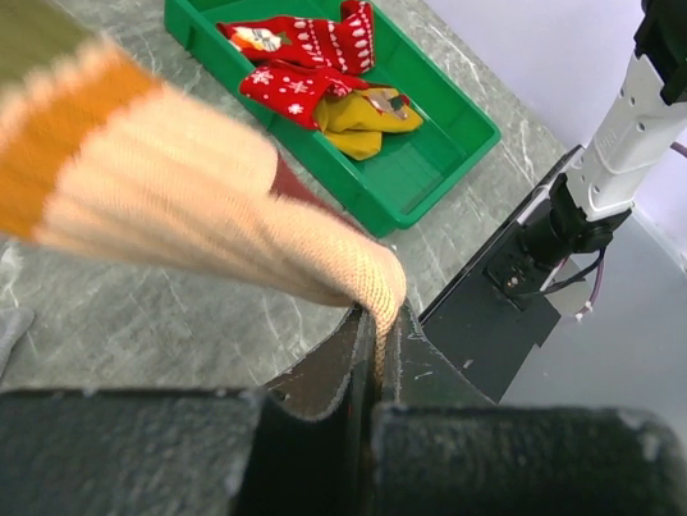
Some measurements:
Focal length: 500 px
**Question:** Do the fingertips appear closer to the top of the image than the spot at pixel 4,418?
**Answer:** Yes.

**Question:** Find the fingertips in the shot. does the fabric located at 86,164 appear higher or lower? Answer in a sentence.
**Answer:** In the shot, the fabric located at 86,164 appears higher than the fingertips.

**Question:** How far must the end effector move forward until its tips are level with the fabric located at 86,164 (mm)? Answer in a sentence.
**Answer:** The along-axis distance from the fingertips to the fabric located at 86,164 works out to 27 millimetres.

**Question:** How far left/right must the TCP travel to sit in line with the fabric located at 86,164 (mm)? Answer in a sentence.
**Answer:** The left/right gap between the gripper fingers and the fabric located at 86,164 measures 87 millimetres to the left.

